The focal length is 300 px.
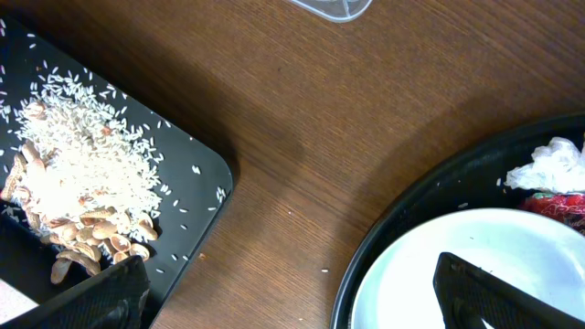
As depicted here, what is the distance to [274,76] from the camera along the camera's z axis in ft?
0.746

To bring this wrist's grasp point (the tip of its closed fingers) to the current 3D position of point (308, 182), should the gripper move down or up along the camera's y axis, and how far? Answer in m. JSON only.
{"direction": "up", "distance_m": 0.020}

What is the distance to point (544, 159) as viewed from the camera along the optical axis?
18.8 cm

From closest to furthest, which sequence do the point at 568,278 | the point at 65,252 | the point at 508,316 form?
the point at 508,316
the point at 568,278
the point at 65,252

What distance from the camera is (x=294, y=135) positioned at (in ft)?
0.762

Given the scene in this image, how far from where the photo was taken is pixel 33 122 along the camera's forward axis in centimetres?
25.0

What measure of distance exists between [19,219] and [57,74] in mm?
138

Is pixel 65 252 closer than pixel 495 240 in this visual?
No

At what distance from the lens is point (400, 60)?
0.215 metres

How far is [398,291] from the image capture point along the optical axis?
0.233 m

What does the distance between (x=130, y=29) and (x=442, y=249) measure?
0.299 metres

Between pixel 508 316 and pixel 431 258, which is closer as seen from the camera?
pixel 508 316

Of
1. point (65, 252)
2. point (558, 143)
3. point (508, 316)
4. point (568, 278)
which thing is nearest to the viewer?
point (508, 316)

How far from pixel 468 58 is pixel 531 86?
0.048 m

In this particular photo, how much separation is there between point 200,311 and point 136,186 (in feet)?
0.408

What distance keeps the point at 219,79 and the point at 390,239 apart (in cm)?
18.1

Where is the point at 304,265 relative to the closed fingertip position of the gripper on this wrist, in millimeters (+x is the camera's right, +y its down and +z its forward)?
(11, 50, 152)

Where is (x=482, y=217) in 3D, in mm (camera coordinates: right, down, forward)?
(134, 37, 208)

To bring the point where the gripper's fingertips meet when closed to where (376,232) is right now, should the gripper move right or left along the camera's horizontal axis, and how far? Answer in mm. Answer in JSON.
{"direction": "right", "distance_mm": 61}

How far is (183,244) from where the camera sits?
25.4 centimetres

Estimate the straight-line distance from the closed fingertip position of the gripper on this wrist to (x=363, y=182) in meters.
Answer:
0.148

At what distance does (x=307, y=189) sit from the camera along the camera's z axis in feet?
0.778

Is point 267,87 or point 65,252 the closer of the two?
point 267,87

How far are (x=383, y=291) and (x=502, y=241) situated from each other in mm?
95

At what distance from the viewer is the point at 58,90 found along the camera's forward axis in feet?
0.801

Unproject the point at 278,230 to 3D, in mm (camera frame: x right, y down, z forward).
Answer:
(-12, 54, 245)

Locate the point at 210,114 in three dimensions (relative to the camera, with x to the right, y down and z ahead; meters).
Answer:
(-0.066, -0.040, 0.238)
